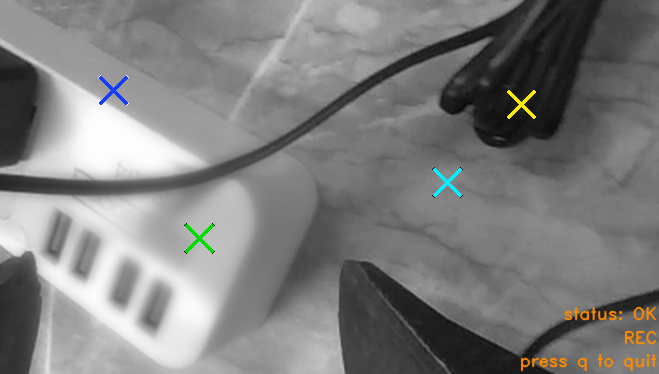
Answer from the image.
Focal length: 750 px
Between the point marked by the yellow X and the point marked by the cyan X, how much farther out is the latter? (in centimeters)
about 2.3 centimeters

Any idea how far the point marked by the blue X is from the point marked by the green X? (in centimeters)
about 4.2 centimeters

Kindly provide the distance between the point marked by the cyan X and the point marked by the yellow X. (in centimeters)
about 2.9 centimeters

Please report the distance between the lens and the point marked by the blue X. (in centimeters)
about 17.0 centimeters

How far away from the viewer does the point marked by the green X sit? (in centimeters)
about 15.8 centimeters

